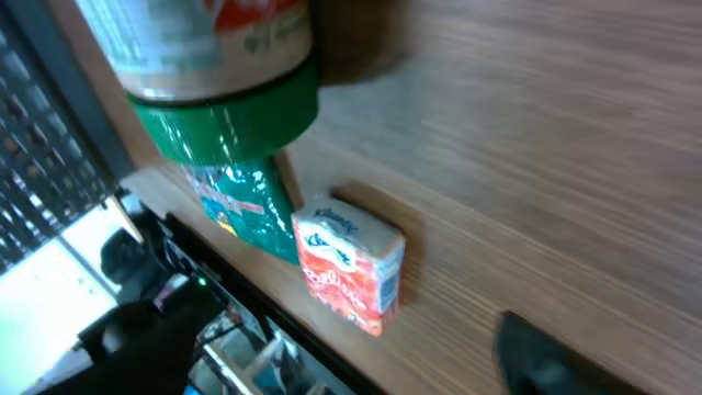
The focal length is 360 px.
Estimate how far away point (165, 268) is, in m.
0.57
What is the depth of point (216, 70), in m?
0.10
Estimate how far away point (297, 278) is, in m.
0.32
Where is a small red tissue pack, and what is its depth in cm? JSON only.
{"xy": [351, 263], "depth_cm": 17.4}
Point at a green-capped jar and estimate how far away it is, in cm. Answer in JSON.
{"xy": [214, 76], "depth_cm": 10.1}
